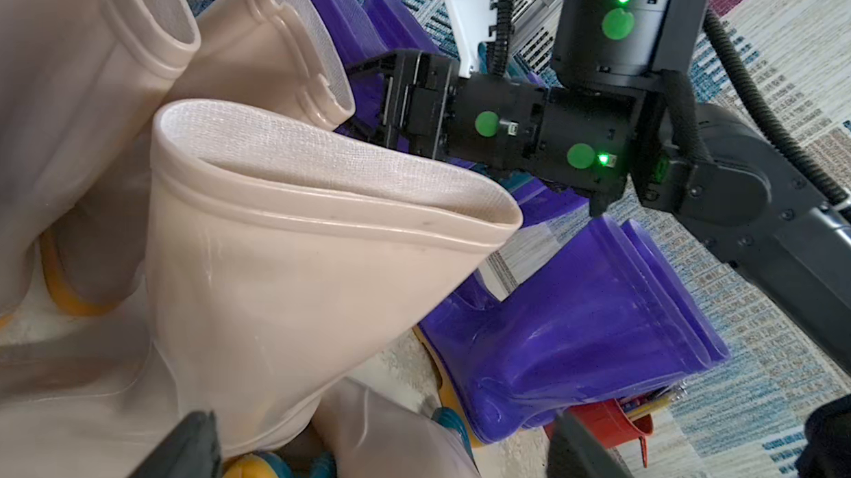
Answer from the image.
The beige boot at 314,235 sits 0.087 m from the gripper's fingertips.
